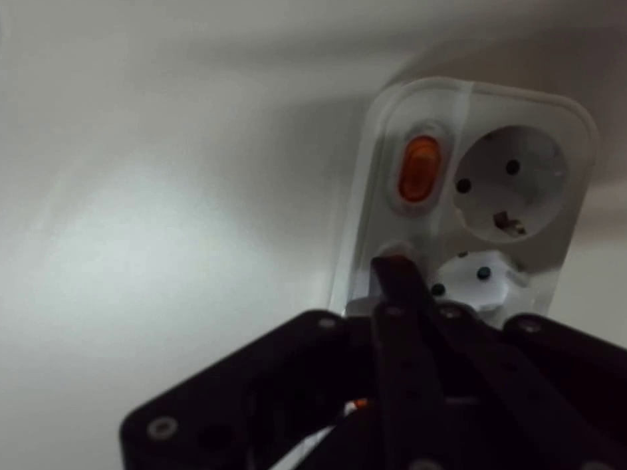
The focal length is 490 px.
What distance separates the point at <107, 269> from the camera in centimetres?
Answer: 20.9
What is the direct line distance between the point at <178, 346> and the point at <116, 211> in centimetres?
Answer: 6.7
Need to know the nearer one: the point at <499, 44> or the point at <10, 445>.
Answer: point at <499, 44>
Is the point at <178, 346> nearer to the camera than the point at <596, 26>, or the other way round?
Answer: point at <596, 26>
Let me know the depth of the point at <181, 292>. (Unit: centimetres)
Answer: 21.4
How far from the camera would you say the point at <116, 211> is in centimetres?
Answer: 20.1
